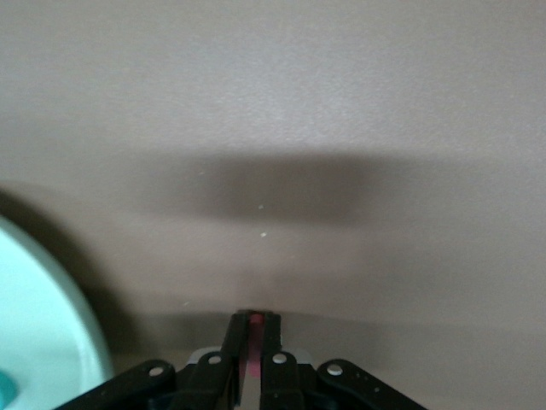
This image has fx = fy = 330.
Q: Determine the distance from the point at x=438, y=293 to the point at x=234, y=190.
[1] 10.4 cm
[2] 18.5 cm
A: [1] 10.4 cm
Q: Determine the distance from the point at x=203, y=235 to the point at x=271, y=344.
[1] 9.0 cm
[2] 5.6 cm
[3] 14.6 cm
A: [2] 5.6 cm
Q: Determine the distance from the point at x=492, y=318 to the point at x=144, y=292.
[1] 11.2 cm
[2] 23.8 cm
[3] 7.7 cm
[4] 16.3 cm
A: [4] 16.3 cm
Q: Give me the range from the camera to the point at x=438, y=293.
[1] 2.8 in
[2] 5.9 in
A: [2] 5.9 in
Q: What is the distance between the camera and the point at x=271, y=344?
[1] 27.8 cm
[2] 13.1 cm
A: [2] 13.1 cm
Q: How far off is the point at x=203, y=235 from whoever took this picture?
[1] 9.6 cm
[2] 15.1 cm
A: [2] 15.1 cm
